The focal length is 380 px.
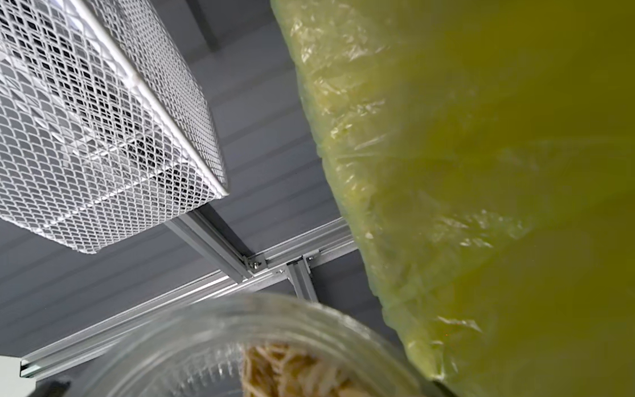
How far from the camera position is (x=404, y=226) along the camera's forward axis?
0.170 metres

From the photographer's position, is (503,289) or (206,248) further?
(206,248)

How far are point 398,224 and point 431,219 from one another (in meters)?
0.013

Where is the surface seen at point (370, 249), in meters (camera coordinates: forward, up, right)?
(0.180, -0.021, 0.022)

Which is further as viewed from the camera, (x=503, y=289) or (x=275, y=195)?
(x=275, y=195)

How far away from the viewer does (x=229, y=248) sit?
0.582m

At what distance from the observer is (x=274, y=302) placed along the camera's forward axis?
0.094 meters

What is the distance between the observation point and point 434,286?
17.1cm

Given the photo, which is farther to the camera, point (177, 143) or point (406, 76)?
point (177, 143)

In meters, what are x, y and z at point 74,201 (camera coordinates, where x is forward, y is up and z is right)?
(0.186, -0.002, -0.131)

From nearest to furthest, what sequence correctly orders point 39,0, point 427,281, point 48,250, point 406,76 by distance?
point 39,0 → point 406,76 → point 427,281 → point 48,250

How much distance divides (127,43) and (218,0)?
144 millimetres

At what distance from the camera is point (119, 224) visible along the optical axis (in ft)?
0.733

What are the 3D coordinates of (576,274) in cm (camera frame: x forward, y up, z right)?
(15.6, -2.4, 8.8)

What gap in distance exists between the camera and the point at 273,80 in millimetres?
354

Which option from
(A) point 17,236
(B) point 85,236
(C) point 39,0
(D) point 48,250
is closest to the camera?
(C) point 39,0

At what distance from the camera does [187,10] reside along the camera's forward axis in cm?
26.3

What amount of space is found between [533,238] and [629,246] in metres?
0.026

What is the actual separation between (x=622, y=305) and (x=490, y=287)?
37 millimetres

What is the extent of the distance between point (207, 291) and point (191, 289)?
3.0cm

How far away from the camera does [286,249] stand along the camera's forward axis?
661 millimetres

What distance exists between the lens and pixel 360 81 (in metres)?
0.146

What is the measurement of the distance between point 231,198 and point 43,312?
36.6cm
